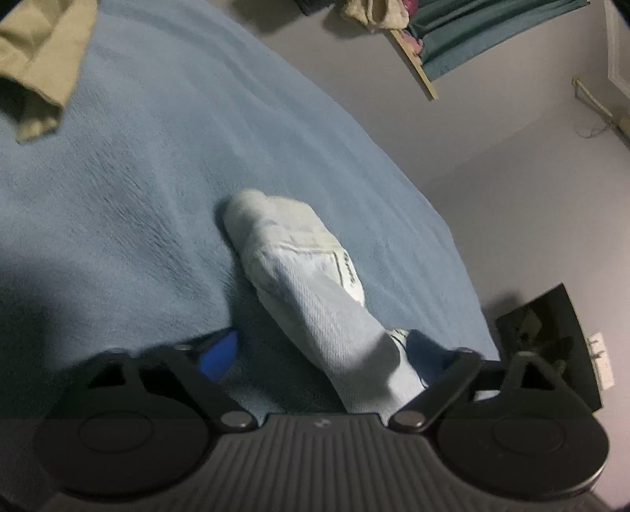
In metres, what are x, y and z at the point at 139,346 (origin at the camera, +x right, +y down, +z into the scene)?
(-0.078, 0.034, 0.101)

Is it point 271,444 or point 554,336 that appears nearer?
point 271,444

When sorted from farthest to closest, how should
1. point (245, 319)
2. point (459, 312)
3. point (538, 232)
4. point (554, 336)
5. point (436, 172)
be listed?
point (436, 172) → point (538, 232) → point (554, 336) → point (459, 312) → point (245, 319)

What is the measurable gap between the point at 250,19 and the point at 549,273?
7.099 feet

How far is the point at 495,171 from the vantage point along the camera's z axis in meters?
1.750

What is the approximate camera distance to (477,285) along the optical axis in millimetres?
1661

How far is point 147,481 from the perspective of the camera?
0.035m

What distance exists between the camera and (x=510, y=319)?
1366mm

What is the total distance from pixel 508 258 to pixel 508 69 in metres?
1.318

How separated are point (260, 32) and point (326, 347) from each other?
5.258 ft

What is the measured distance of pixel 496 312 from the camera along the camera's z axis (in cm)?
154.3

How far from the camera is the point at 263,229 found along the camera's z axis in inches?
5.73

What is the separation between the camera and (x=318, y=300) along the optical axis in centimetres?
13.8

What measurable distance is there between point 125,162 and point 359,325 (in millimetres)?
145

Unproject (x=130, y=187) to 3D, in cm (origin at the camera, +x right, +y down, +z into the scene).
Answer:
(-9.6, -3.7, 11.7)

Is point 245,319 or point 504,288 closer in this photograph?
point 245,319

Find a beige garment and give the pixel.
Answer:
[36, 67]

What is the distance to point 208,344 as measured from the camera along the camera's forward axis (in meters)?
0.107
